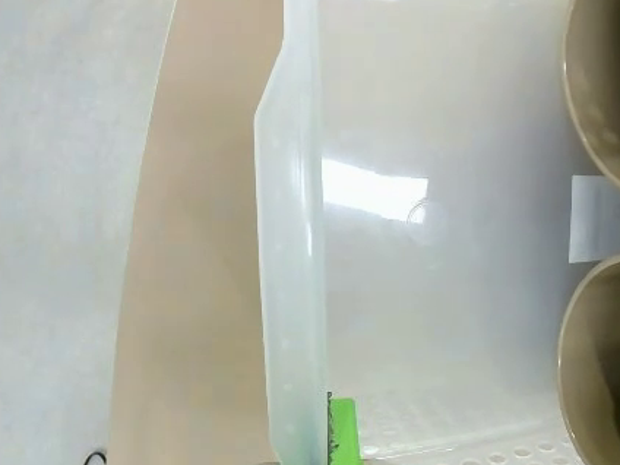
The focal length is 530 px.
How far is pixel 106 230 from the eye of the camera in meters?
1.10

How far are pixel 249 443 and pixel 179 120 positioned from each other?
0.16 m

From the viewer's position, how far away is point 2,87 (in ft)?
3.56

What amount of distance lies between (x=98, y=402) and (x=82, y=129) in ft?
2.07

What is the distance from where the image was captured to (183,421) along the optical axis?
253 millimetres

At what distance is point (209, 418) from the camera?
0.25 meters

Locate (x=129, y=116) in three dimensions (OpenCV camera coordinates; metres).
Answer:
(-0.385, -0.254, 1.076)

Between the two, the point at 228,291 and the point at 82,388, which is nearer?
the point at 228,291

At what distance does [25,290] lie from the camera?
1124 mm

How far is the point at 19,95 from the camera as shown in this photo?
1.09 m

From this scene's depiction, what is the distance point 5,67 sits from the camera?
1082mm

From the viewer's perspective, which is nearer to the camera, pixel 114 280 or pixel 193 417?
pixel 193 417

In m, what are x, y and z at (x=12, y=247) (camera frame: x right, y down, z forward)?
(-0.702, 0.025, 1.118)

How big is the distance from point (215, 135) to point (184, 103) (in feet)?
0.07

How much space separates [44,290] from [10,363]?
229 mm

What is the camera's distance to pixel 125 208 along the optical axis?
3.580ft

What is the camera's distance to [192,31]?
0.23m

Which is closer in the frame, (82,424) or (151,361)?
(151,361)

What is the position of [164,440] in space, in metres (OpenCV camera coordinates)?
(-0.076, 0.108, 0.255)

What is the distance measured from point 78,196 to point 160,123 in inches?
38.07

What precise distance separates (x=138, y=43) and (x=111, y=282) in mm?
528
